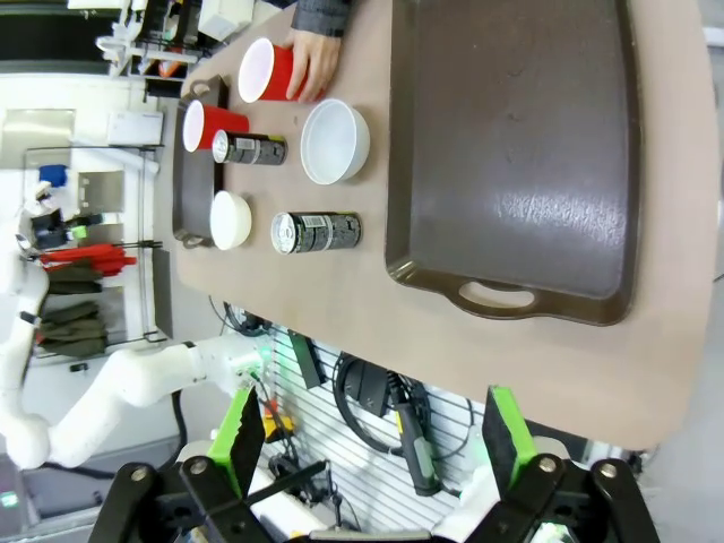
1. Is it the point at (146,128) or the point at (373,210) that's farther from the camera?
The point at (146,128), by depth.
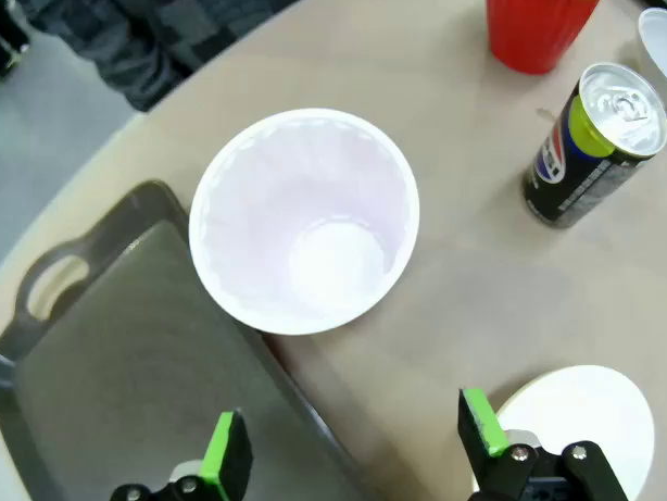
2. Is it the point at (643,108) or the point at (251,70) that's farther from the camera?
The point at (251,70), by depth.
